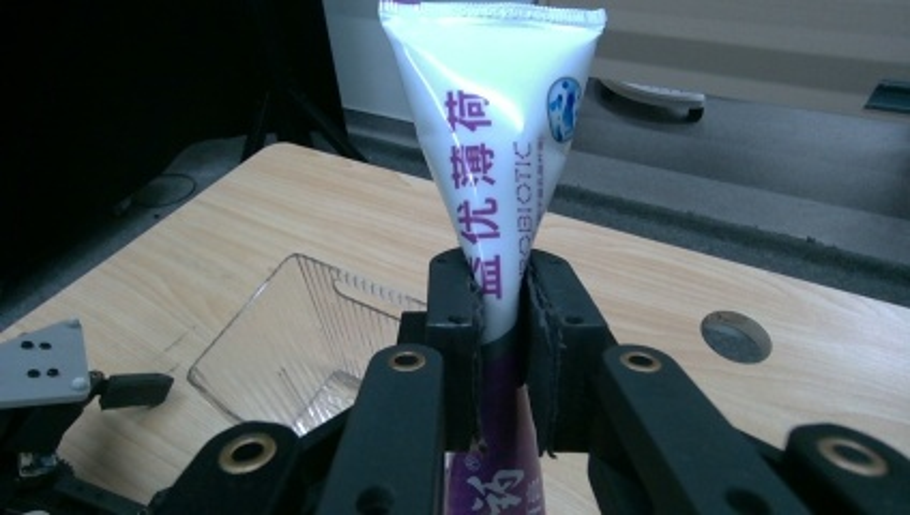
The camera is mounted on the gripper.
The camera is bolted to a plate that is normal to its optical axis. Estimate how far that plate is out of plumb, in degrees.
45 deg

